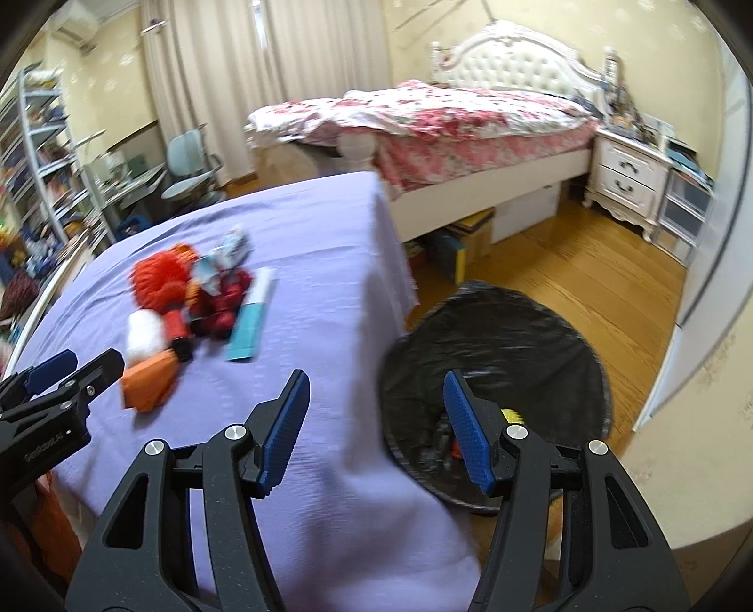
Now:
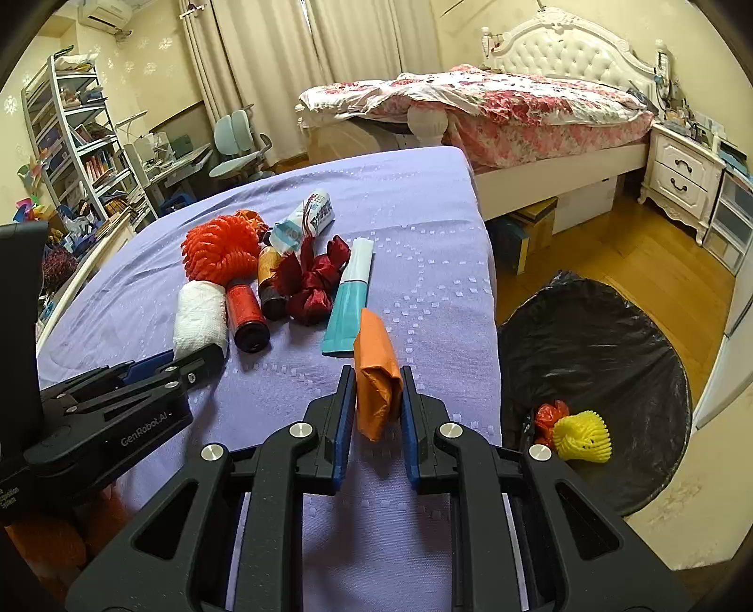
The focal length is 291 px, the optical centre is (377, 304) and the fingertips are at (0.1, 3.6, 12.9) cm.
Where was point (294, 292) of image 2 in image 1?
[209, 314]
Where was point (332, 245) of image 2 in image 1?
[239, 274]
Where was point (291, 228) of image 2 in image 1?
[212, 260]
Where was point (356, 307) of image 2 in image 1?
[251, 324]
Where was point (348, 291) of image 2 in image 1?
[246, 312]
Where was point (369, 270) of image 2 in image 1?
[266, 294]
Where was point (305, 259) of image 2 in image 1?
[221, 287]
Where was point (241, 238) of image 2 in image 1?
[174, 271]
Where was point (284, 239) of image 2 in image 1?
[206, 271]
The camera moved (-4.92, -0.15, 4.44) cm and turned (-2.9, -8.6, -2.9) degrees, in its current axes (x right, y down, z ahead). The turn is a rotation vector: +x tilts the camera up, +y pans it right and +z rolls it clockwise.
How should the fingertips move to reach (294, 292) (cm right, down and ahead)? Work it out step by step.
Same point in image 1: (209, 314)
Lens distortion: too large to triangulate
Depth ≈ 17.3 cm
Right of the camera ≈ -5.1 cm
Down from the camera ≈ -0.7 cm
From the fingertips = (right, down, depth) - fingertips = (-5.1, -0.7, 17.3) - (0.1, 3.6, 12.9) = (-5.2, -4.3, 4.4) cm
Between the fingers? no
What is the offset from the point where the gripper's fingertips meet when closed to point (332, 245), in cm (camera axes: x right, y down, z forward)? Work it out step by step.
Same point in image 1: (239, 274)
Lens distortion: too large to triangulate
Depth ≈ 19.5 cm
Right of the camera ≈ -3.1 cm
Down from the camera ≈ -4.1 cm
From the fingertips = (right, down, depth) - fingertips = (-3.1, -4.1, 19.5) - (0.1, 3.6, 12.9) = (-3.2, -7.7, 6.6) cm
Between the fingers? no
